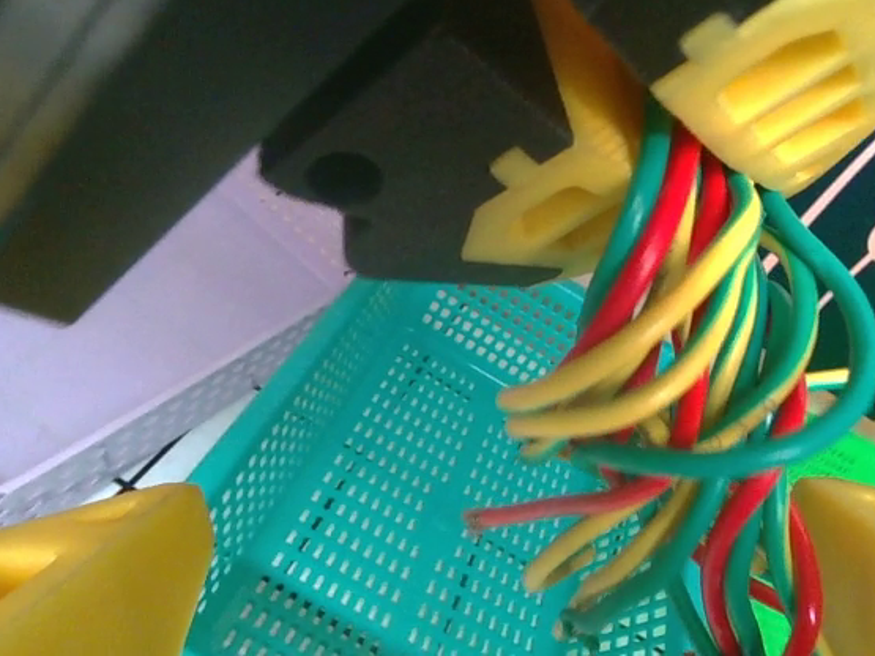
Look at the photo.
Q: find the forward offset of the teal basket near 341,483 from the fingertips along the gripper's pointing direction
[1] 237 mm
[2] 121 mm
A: 1
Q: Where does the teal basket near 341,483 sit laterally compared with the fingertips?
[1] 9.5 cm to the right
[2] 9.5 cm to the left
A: 2
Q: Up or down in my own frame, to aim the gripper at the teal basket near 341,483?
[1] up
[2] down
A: 2
